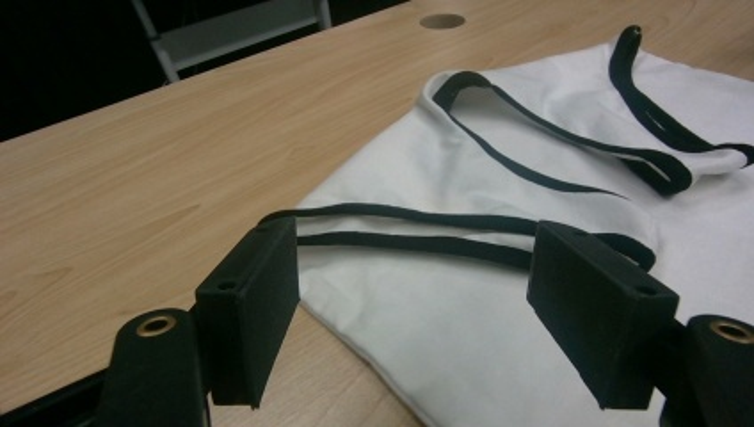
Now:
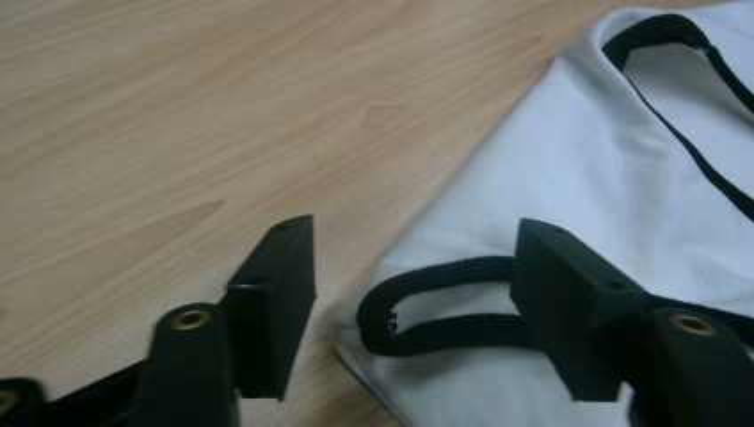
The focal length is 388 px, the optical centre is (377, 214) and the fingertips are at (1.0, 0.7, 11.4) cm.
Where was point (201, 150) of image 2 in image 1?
[189, 182]
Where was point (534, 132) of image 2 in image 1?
[387, 145]
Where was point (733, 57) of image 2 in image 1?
[517, 92]
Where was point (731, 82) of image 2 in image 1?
[514, 104]
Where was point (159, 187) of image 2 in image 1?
[161, 203]
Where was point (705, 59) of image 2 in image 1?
[496, 94]
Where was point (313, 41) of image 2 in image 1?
[264, 119]
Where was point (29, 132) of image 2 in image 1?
[88, 185]
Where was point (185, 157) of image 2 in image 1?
[179, 187]
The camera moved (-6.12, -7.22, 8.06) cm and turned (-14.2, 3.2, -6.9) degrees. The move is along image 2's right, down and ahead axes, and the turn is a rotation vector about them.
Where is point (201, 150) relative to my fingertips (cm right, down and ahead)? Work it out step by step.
Same point in image 1: (189, 182)
Lens distortion: small
Corrected for the turn = (189, 182) rotated by (14.2, -3.2, 6.9) degrees = (160, 52)
Parallax in y = 52 - 150 = -98 px
Pixels from centre = 52 - 214 = -162 px
Depth = (focal length * move down - pixels from centre * move ahead) / parallax = (388 * (-7.22) - (-162) * 8.06) / (-98) = (-2801.36 - (-1305.72)) / (-98) = -1495.64 / (-98) = 15.3 cm
Right of the camera = (x - centre x) * depth / focal length = (201 - 377) * 15.3 / 388 = -6.9 cm
Down from the camera = (y - centre y) * depth / focal length = (150 - 214) * 15.3 / 388 = -2.5 cm
From the fingertips = (right, down, depth) - fingertips = (-6.9, -2.5, 15.3) - (1.0, 0.7, 11.4) = (-7.9, -3.2, 3.9) cm
If I closed now, would that point be between the fingertips? no
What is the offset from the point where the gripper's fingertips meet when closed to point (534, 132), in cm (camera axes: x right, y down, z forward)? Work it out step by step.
Same point in image 1: (387, 145)
Lens distortion: small
Corrected for the turn = (387, 145) rotated by (14.2, -3.2, 6.9) degrees = (380, 40)
Parallax in x = 380 - 534 = -154 px
Pixels from centre = 380 - 377 = 3 px
Depth = (focal length * move right - pixels from centre * move ahead) / parallax = (388 * (-6.12) - 3 * 8.06) / (-154) = (-2374.56 - 24.18) / (-154) = -2398.74 / (-154) = 15.6 cm
Right of the camera = (x - centre x) * depth / focal length = (534 - 377) * 15.6 / 388 = 6.3 cm
Down from the camera = (y - centre y) * depth / focal length = (132 - 214) * 15.6 / 388 = -3.3 cm
From the fingertips = (right, down, depth) - fingertips = (6.3, -3.3, 15.6) - (1.0, 0.7, 11.4) = (5.3, -4.0, 4.2) cm
If I closed now, would that point be between the fingertips? no
